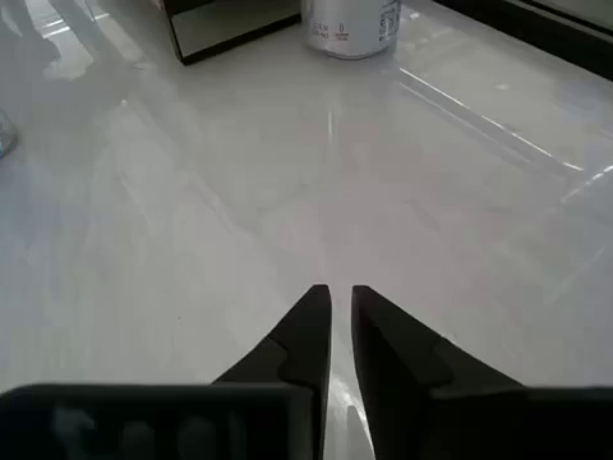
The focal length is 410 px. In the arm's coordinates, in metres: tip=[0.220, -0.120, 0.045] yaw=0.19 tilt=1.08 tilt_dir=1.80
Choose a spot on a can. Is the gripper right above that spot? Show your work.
Can: pixel (350, 26)
Going straight down, the gripper lands at: (345, 367)
Offset right in the picture ≈ 0.018 m
Offset up in the picture ≈ 0.214 m
Picture right, in the arm's axes = (cos(yaw), sin(yaw)) = (cos(0.19), sin(0.19)) = (0.982, 0.189)
Picture up, in the arm's axes = (-sin(yaw), cos(yaw)) = (-0.189, 0.982)
Move = offset right * picture right + offset up * picture up = 0.018 * (0.982, 0.189) + 0.214 * (-0.189, 0.982) = (-0.023, 0.214) m
New position = tip + move = (0.220, -0.120) + (-0.023, 0.214) = (0.197, 0.094) m
Distance to move = sqrt((-0.023)^2 + 0.214^2) = 0.215 m
Lined up (within 0.02 m)? 0.215 >= 0.02, so no
